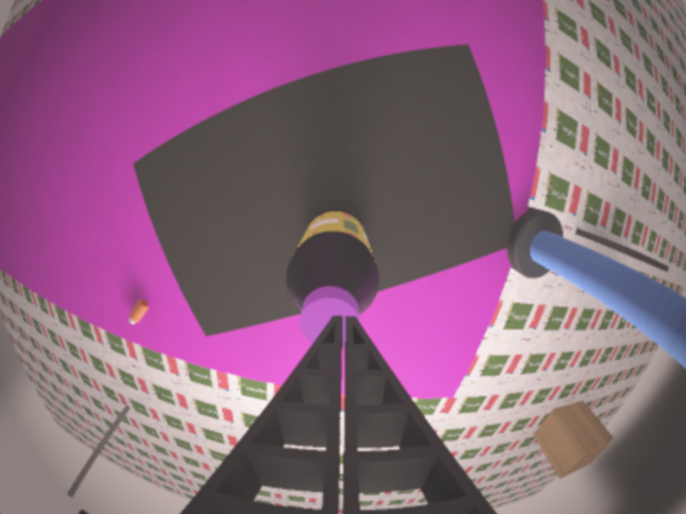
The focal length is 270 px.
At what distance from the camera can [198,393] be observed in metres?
1.541

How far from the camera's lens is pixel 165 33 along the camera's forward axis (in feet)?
0.675

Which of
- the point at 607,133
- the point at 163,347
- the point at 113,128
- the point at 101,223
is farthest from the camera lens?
the point at 607,133

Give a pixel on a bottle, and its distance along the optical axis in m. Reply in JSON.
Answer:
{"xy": [332, 269], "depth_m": 0.151}

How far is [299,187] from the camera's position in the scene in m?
0.276

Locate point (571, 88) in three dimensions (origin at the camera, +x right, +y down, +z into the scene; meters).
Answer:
(1.299, -0.946, 0.930)

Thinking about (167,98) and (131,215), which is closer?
(167,98)

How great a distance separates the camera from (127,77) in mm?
220

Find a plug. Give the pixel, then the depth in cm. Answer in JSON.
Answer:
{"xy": [139, 311], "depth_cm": 30.4}

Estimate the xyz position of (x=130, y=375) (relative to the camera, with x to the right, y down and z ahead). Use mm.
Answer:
(-1666, 940, 1530)

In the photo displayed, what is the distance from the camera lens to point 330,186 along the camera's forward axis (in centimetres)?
27.5

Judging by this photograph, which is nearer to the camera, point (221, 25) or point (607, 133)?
point (221, 25)

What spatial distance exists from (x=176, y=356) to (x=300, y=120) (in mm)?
380

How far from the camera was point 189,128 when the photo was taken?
0.251 m

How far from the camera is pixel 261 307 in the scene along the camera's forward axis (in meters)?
0.320

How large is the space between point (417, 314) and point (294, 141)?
0.247 meters

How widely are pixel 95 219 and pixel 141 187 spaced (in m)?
0.116

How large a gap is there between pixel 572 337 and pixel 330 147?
2218 millimetres

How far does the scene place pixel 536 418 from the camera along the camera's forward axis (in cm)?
174.7
